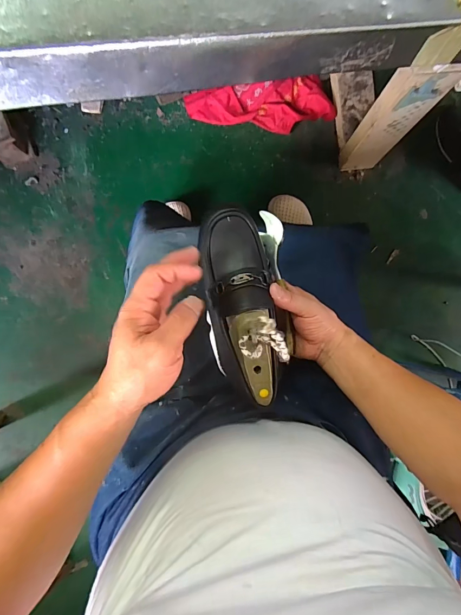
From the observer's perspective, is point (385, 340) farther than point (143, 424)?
Yes

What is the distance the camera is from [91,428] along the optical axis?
0.921 feet

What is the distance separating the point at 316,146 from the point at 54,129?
0.765 meters

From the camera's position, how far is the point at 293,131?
0.997 metres

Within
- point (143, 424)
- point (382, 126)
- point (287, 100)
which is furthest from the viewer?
point (287, 100)

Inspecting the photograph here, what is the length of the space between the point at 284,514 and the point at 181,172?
0.953m

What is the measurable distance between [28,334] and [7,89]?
805 mm

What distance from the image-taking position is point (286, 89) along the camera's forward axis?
968 millimetres

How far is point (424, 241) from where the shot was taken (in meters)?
1.005

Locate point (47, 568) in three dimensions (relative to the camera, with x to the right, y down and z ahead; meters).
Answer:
(-0.156, 0.225, 0.307)

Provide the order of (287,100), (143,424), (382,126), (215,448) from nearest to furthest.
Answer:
1. (215,448)
2. (143,424)
3. (382,126)
4. (287,100)

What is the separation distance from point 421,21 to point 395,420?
15.43 inches

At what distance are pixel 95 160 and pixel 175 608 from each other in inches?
42.25

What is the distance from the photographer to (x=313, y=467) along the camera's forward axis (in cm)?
31.5

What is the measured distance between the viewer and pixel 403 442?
1.183 feet

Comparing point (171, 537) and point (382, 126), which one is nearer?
point (171, 537)

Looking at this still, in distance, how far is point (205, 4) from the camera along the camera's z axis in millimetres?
319

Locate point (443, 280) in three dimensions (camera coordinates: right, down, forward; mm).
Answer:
(636, -81, 1007)

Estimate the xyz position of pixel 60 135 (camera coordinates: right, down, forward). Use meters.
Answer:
(-0.494, -0.501, 1.023)

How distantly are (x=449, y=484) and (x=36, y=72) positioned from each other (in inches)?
21.74

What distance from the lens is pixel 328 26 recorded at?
0.312m

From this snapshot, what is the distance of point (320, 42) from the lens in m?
0.322

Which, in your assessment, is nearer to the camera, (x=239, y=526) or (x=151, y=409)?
(x=239, y=526)
